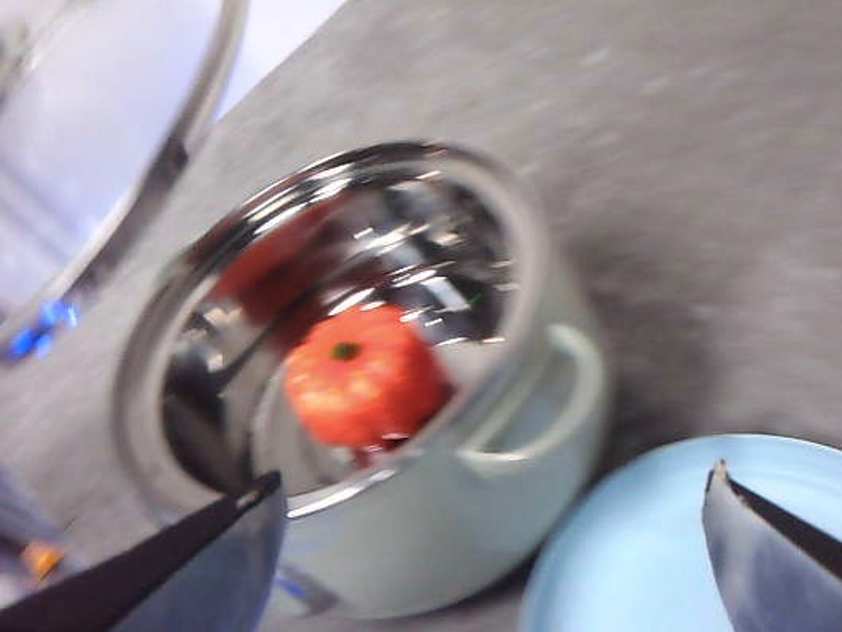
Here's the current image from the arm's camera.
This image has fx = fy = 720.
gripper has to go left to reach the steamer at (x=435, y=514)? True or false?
true
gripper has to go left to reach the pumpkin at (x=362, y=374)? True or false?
true
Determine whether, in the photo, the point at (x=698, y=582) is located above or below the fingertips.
below
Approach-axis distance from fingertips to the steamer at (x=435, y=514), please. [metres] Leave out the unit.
0.143
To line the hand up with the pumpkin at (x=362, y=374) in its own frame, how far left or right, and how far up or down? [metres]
0.067 left; 0.068 down
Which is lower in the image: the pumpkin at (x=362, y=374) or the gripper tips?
the gripper tips
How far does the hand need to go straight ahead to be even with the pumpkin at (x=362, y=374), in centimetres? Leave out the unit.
21.4
